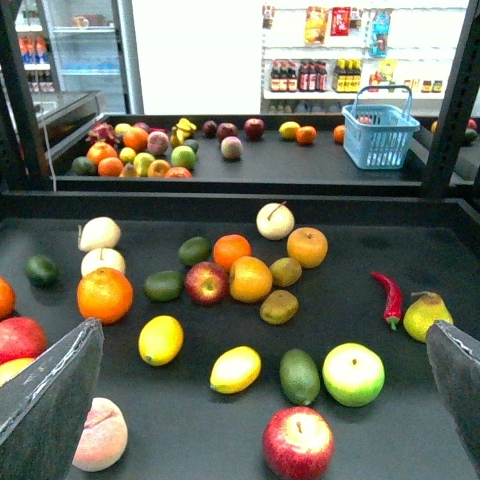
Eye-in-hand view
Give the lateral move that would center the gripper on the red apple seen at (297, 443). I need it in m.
right by 0.07

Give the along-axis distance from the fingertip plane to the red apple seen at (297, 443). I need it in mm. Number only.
204

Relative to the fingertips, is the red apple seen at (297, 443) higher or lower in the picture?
lower

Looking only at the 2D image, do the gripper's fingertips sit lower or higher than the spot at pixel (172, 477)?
higher

